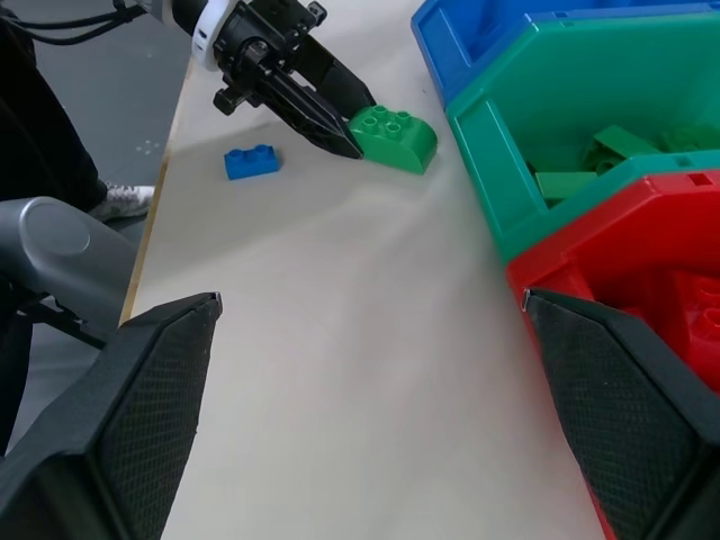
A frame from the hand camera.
The z-distance from the camera to the green brick at (394,140) is 275 mm.
Measured end to end, the green brick at (394,140) is approximately 57 mm.
From the image, the width of the green brick at (394,140) is estimated at 34 mm.
